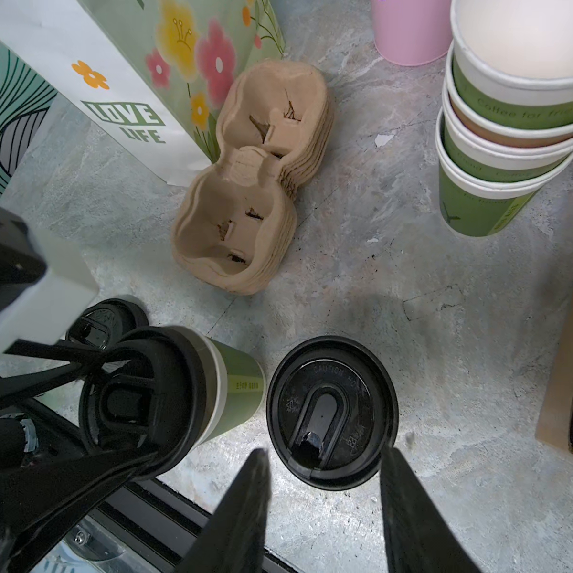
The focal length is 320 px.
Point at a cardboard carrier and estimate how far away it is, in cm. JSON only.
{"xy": [243, 198], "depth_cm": 32.2}
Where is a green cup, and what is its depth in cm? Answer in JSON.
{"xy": [236, 392], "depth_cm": 25.4}
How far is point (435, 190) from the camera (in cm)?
33.0
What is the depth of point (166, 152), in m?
0.323
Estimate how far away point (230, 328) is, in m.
0.347
